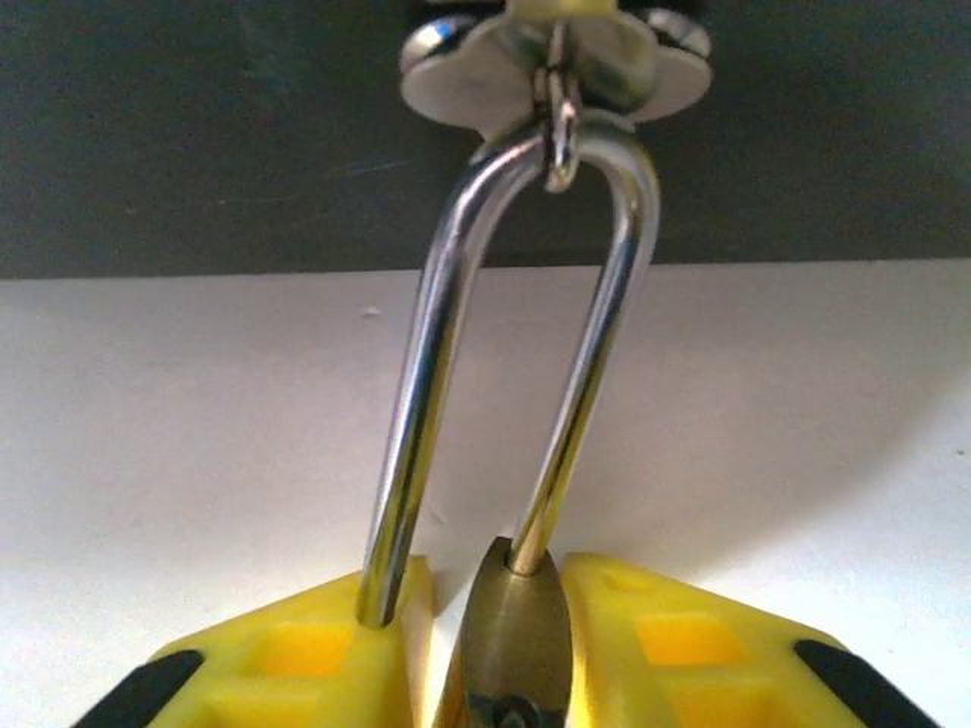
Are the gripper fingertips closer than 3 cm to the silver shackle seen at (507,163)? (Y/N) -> N
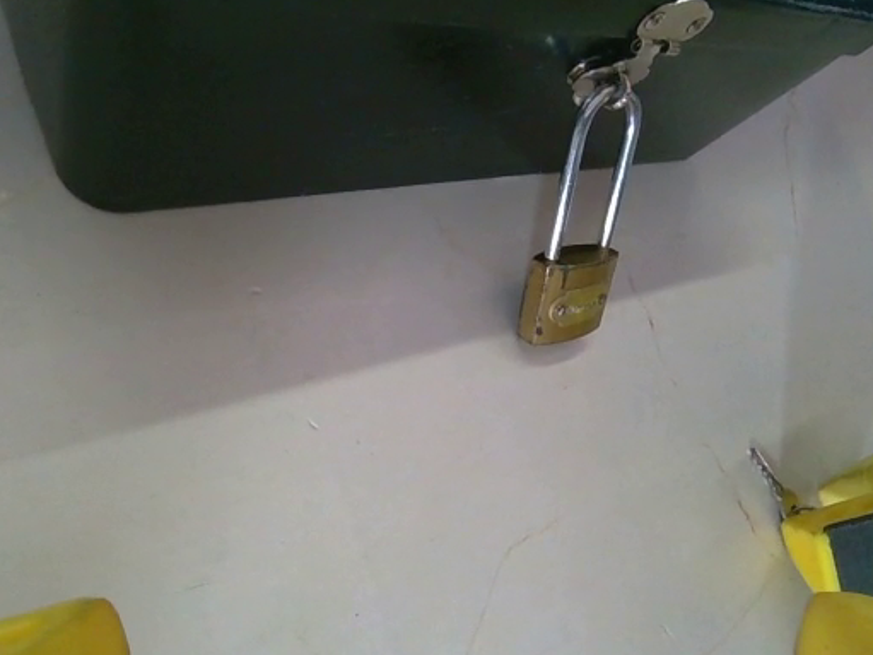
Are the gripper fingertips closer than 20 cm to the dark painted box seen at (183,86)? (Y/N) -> Y
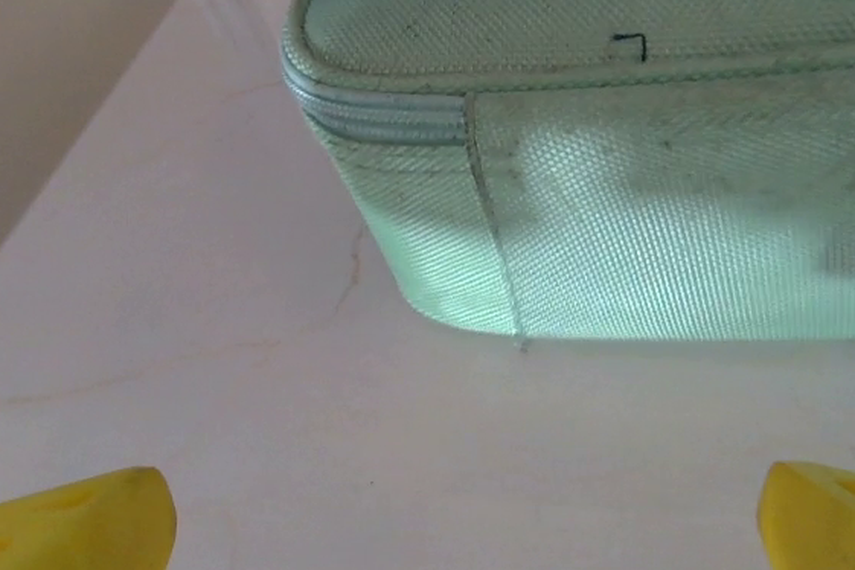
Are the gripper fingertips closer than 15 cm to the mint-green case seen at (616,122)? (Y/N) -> Y
